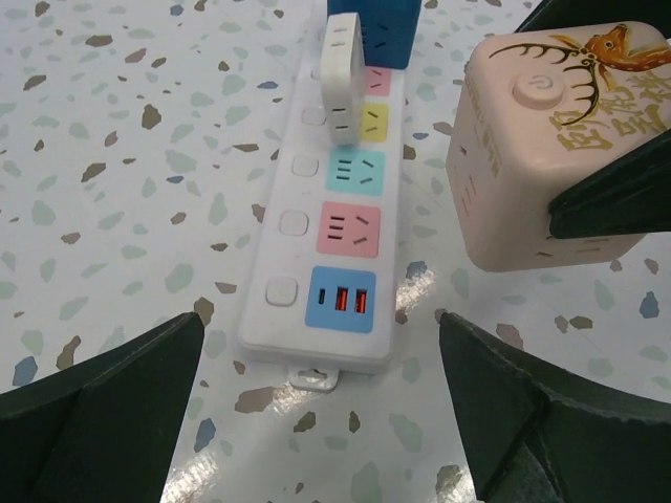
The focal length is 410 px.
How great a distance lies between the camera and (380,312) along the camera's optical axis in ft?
0.685

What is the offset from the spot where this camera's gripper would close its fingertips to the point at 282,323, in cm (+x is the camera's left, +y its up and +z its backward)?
(2.1, -1.0, -5.5)

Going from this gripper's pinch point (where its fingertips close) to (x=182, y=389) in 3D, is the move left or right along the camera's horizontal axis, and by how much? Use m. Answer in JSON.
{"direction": "left", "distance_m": 0.042}

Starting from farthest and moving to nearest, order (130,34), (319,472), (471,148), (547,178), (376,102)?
(130,34), (376,102), (319,472), (471,148), (547,178)

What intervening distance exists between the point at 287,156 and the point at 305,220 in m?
0.048

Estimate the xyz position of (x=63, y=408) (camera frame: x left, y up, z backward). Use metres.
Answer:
(0.051, -0.028, -0.073)

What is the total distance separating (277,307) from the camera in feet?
0.678

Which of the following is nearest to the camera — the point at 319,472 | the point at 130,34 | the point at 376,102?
the point at 319,472

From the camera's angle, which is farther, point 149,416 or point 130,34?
point 130,34

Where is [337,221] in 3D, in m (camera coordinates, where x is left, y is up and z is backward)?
(0.003, 0.019, -0.232)

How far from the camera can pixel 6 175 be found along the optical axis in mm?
271

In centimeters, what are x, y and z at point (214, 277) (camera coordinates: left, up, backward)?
(7.7, -1.3, -24.5)

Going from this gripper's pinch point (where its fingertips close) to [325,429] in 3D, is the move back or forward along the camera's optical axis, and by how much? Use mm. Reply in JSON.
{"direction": "forward", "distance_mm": 62}

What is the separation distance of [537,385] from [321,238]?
157 mm

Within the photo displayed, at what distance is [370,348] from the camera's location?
20.0 centimetres

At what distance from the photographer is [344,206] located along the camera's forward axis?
0.236 m

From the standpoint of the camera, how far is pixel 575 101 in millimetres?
107

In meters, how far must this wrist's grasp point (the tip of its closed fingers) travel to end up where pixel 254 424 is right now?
0.095

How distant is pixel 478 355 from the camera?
107 mm

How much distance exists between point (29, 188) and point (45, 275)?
69 millimetres

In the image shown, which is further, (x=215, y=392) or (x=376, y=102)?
(x=376, y=102)

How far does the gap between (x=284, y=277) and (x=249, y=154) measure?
0.386 ft

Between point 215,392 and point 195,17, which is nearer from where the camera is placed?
point 215,392

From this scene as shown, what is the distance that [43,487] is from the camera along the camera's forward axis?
2.71 inches

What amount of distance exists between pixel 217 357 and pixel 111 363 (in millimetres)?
133

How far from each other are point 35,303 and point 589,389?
0.272 metres

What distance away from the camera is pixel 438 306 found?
9.59 inches
